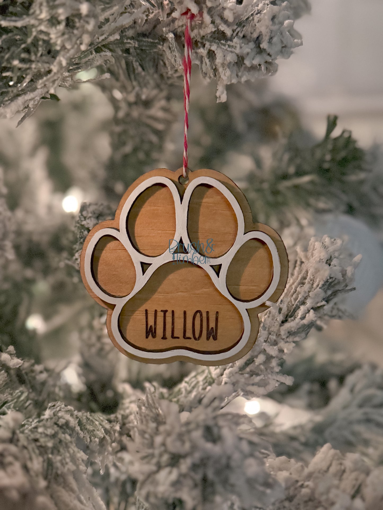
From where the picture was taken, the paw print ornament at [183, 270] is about 21 centimeters away.
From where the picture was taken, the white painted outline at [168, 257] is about 21 centimeters away.
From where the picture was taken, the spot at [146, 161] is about 26 centimeters away.
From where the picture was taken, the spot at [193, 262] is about 21 centimeters away.
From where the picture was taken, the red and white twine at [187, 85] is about 20 centimeters away.
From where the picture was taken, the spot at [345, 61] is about 29 centimeters away.
